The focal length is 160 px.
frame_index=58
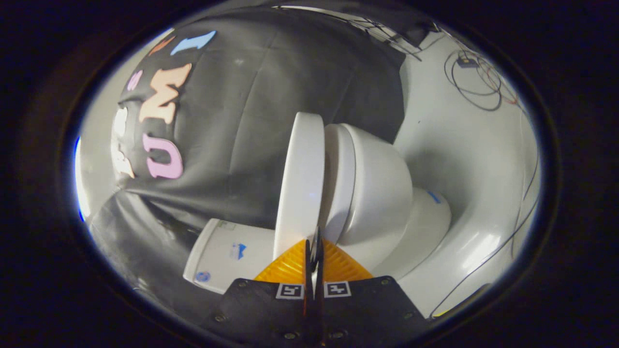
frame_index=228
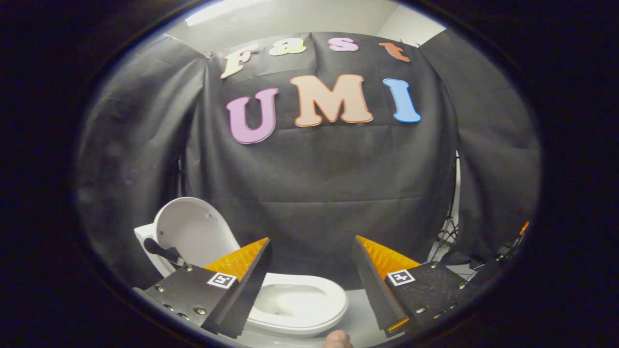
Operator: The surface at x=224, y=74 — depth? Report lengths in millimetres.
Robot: 695
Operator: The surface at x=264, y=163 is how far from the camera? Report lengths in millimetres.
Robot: 737
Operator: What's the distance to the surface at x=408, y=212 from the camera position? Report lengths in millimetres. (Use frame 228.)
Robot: 653
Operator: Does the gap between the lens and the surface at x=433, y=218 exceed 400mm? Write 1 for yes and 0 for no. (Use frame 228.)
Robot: 1
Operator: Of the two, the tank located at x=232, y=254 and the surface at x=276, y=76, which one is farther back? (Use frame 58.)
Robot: surface at x=276, y=76
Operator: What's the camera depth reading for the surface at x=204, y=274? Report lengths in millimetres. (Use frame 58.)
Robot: 271
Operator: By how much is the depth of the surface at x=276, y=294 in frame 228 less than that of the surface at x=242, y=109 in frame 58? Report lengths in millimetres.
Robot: 129
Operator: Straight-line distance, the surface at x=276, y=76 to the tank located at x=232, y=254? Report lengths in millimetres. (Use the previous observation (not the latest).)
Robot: 729
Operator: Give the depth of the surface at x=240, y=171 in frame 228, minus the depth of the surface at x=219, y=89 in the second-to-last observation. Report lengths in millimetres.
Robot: 276
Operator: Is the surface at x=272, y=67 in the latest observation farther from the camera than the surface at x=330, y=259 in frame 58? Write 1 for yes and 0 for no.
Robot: 1
